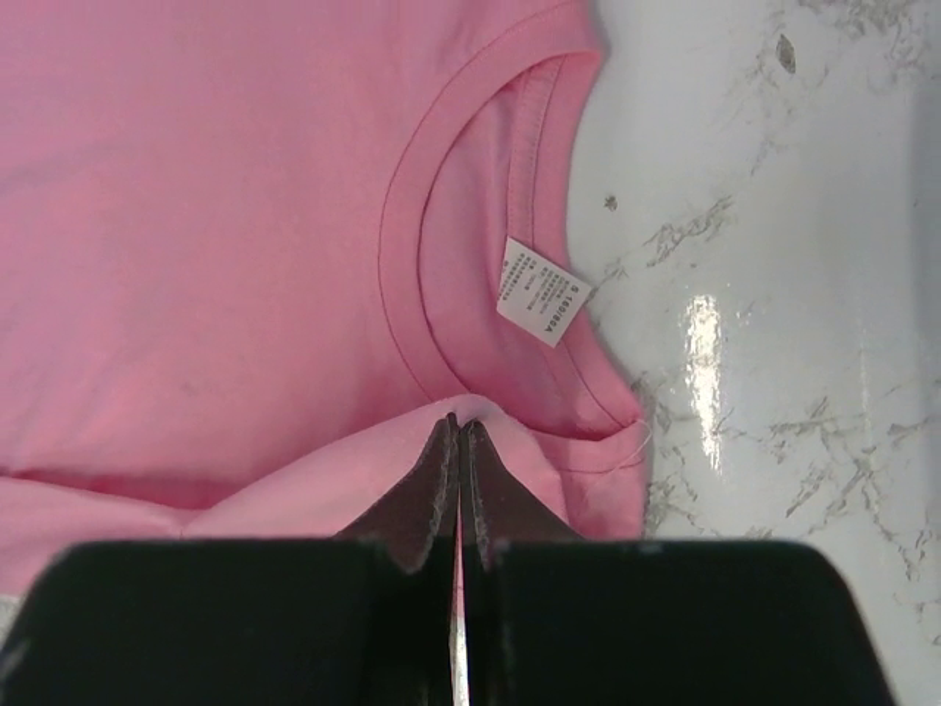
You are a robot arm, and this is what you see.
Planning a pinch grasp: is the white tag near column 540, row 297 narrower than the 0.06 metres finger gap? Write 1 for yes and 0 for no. 1
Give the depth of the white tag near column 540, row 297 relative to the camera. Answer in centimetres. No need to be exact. about 25 centimetres
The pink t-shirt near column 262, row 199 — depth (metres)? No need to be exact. about 0.28 metres
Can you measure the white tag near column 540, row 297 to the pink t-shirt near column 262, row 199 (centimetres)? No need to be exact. about 14 centimetres
